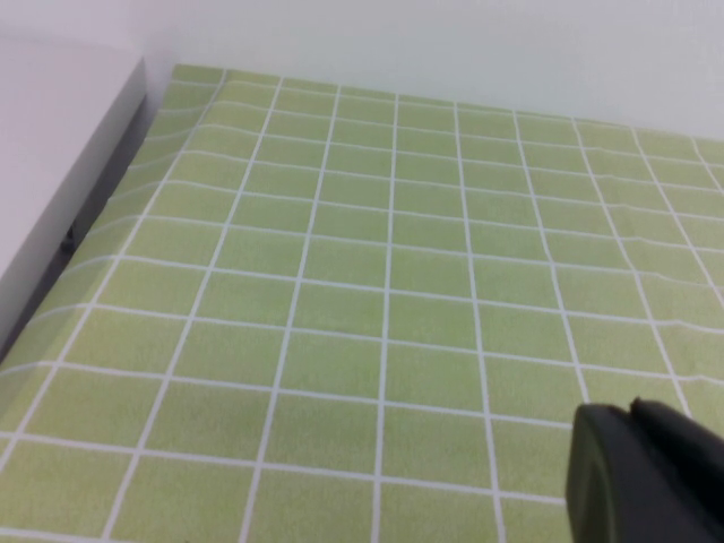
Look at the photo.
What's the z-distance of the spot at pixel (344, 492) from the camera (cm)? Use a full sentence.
From the look of it, the spot at pixel (344, 492) is 26.8cm from the camera.

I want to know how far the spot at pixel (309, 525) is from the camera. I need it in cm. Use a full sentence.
Along the camera's viewing axis, the spot at pixel (309, 525) is 25.6cm out.

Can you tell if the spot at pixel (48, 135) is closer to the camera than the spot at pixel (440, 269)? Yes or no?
No

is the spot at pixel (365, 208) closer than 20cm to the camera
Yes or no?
No

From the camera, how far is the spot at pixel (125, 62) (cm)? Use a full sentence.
Looking through the camera, the spot at pixel (125, 62) is about 54.8cm away.

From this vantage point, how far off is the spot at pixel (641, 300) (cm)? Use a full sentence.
From the viewpoint of this photo, the spot at pixel (641, 300) is 38.6cm away.

